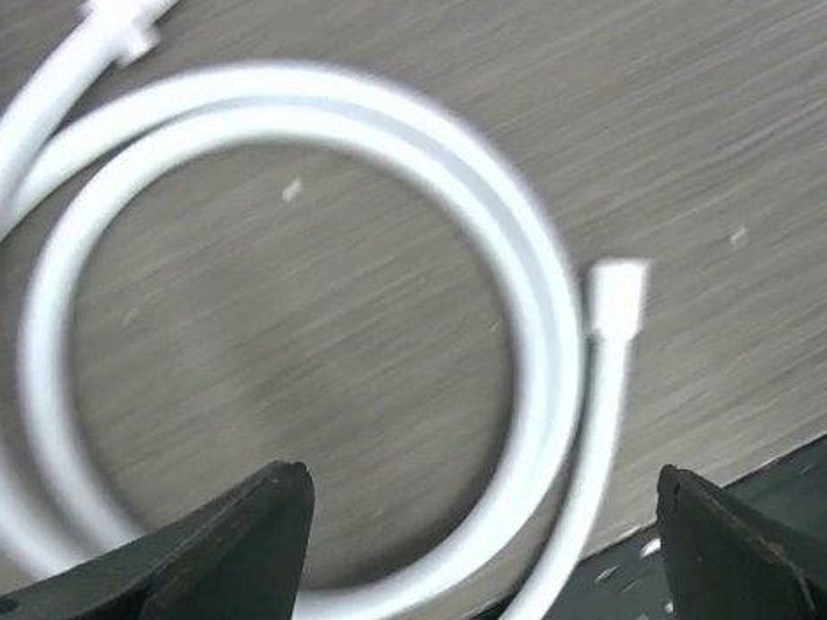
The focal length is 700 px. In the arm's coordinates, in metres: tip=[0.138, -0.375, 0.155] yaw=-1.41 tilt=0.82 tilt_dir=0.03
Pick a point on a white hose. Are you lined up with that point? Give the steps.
White hose: at (185, 117)
Spot straight below the gripper: (439, 420)
Gap right in the image: about -0.096 m
Gap up in the image: about 0.117 m
Image right, in the arm's axes = (cos(yaw), sin(yaw)) = (cos(-1.41), sin(-1.41)) = (0.160, -0.987)
Image up, in the arm's axes = (-sin(yaw), cos(yaw)) = (0.987, 0.160)
Move = gap right * image right + gap up * image up = -0.096 * (0.160, -0.987) + 0.117 * (0.987, 0.160) = (0.100, 0.113) m
New position = tip + move = (0.138, -0.375) + (0.100, 0.113) = (0.238, -0.262) m
Length of the move = sqrt(0.100^2 + 0.113^2) = 0.151 m
Lined up (within 0.02 m)? 0.151 >= 0.02, so no
